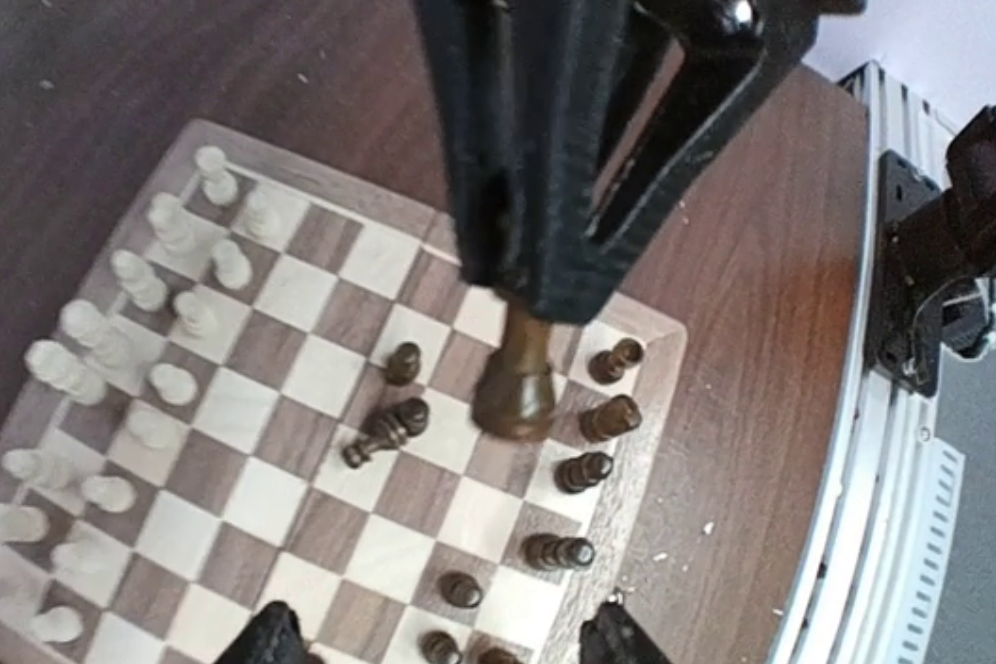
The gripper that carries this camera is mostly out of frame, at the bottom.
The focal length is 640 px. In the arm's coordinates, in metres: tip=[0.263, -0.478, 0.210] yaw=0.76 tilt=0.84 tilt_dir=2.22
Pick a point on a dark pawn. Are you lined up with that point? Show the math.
Dark pawn: pixel (546, 551)
Where the gripper would land if lowered vertically: (394, 593)
Gap right in the picture ≈ 0.062 m
Gap up in the picture ≈ 0.017 m
Picture right, in the arm's axes = (cos(yaw), sin(yaw)) = (cos(0.76), sin(0.76)) = (0.725, 0.689)
Picture up, in the arm's axes = (-sin(yaw), cos(yaw)) = (-0.689, 0.725)
Move = gap right · picture right + gap up · picture up = 0.062 · (0.725, 0.689) + 0.017 · (-0.689, 0.725) = (0.033, 0.055) m
New position = tip + move = (0.263, -0.478) + (0.033, 0.055) = (0.296, -0.423) m
Length of the move = √(0.033² + 0.055²) = 0.064 m
Lined up (within 0.02 m)? 0.064 ≥ 0.02, so no
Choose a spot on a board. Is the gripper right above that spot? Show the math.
Board: pixel (253, 514)
Where the gripper would land if lowered vertically: (394, 593)
Gap right in the picture ≈ -0.060 m
Gap up in the picture ≈ 0.031 m
Picture right, in the arm's axes = (cos(yaw), sin(yaw)) = (cos(0.76), sin(0.76)) = (0.725, 0.689)
Picture up, in the arm's axes = (-sin(yaw), cos(yaw)) = (-0.689, 0.725)
Move = gap right · picture right + gap up · picture up = -0.060 · (0.725, 0.689) + 0.031 · (-0.689, 0.725) = (-0.065, -0.019) m
New position = tip + move = (0.263, -0.478) + (-0.065, -0.019) = (0.198, -0.497) m
Length of the move = √((-0.065)² + (-0.019)²) = 0.068 m
Lined up (within 0.02 m)? 0.068 ≥ 0.02, so no
